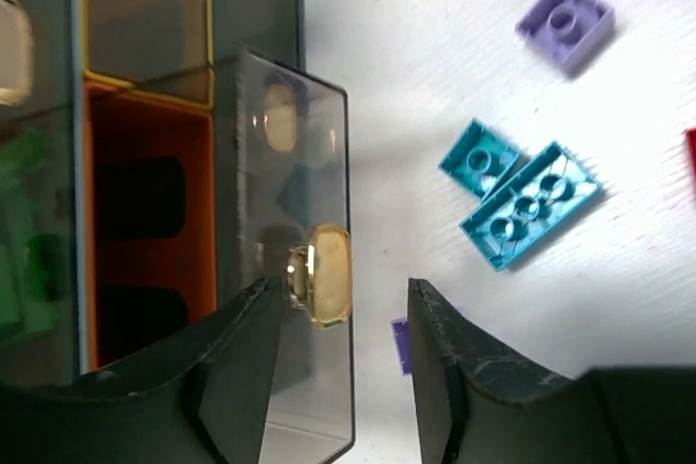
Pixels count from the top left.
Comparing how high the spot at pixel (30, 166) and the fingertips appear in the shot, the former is higher.
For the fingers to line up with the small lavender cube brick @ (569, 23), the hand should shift 4.2 inches right.
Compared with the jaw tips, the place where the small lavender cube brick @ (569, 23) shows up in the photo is higher.
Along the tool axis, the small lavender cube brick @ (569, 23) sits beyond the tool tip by 6.0 inches.
